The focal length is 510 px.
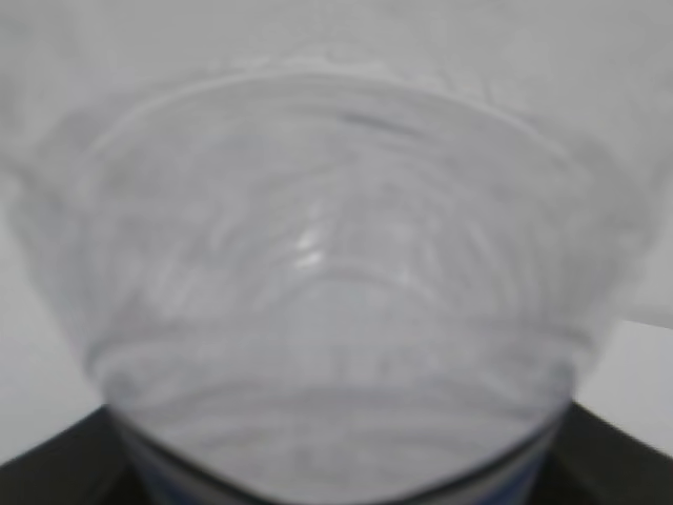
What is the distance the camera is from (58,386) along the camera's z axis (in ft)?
0.929

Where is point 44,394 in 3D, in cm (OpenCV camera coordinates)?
(-15.8, 8.6, 27.9)

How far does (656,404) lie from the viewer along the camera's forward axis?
0.285 meters

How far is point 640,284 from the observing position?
345 mm

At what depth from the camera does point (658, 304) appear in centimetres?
35.0

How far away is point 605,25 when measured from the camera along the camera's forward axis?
0.284 metres

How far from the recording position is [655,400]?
11.32 inches

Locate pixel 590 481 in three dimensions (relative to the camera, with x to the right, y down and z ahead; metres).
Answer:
(0.032, 0.031, 0.065)

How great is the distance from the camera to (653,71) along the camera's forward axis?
0.288 meters

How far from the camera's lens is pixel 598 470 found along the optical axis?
67mm

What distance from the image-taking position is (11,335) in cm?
31.5

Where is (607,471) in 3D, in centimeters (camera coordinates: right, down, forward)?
(3.4, 3.0, 6.6)
